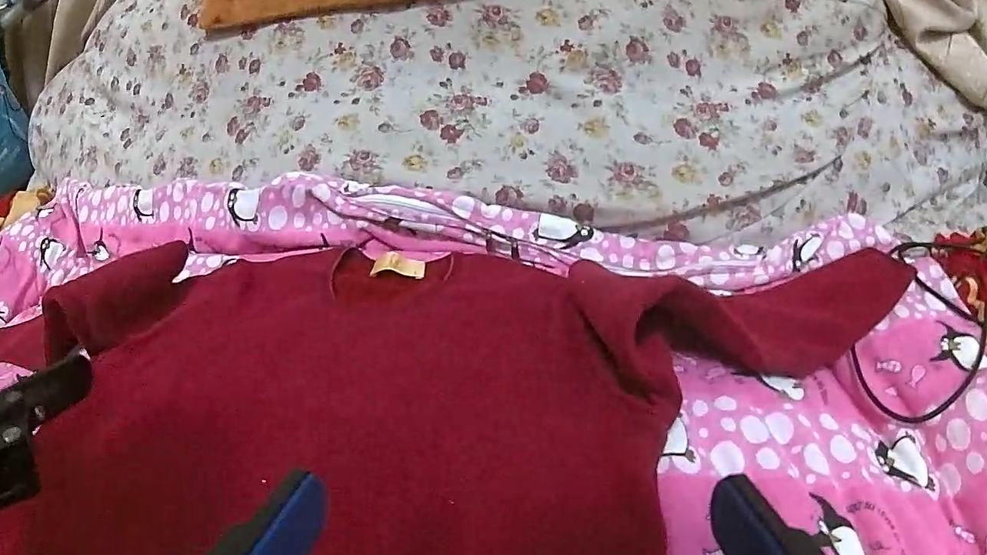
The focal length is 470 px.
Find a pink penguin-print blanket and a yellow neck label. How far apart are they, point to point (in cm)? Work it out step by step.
Pink penguin-print blanket: pixel (881, 432), depth ≈ 24.0 cm
Yellow neck label: pixel (398, 266), depth ≈ 38.6 cm
Gap in the image plane ≈ 36.3 cm
Depth gap = 38.6 - 24.0 = 14.6 cm
Straight-line distance = sqrt(gap in the image plane^2 + depth gap^2) = sqrt(36.3^2 + 14.6^2) = 39.1 cm
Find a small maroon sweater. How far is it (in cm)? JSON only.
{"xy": [397, 432], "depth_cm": 21.6}
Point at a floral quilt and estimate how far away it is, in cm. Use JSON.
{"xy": [535, 70], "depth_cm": 43.2}
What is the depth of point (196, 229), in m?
0.431
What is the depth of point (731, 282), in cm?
38.8
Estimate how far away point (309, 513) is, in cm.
9.6
